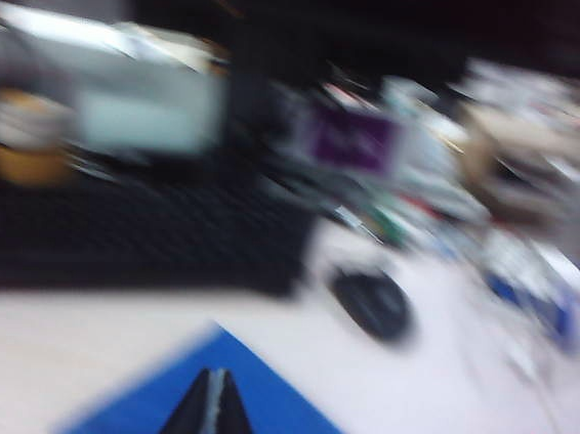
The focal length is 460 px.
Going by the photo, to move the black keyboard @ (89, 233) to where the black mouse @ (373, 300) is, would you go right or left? right
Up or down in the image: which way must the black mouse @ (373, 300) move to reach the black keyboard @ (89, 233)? up
